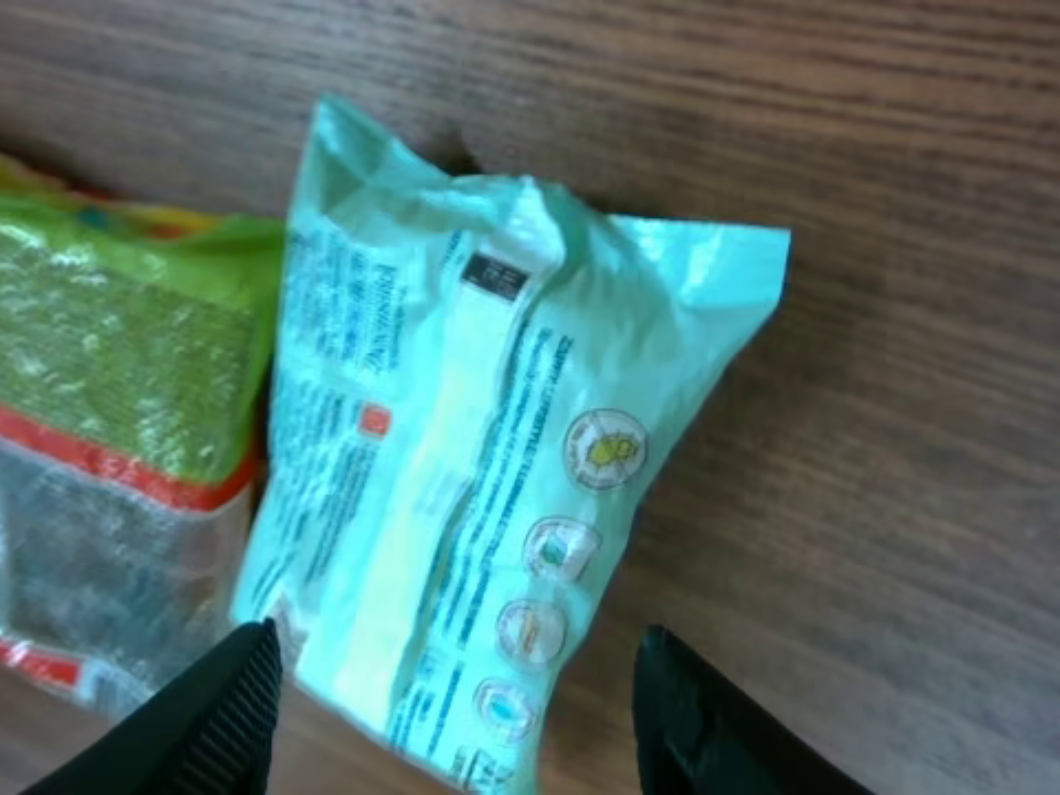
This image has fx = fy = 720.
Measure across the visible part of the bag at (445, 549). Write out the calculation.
Real size ~ 10.5 cm
Edges: (388, 745), (552, 186)
Apparent size = sqrt((552 - 388)**2 + (745 - 186)**2) = 583 px
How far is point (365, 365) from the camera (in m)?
0.12
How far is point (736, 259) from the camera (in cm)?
10.3
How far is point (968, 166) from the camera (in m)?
0.11
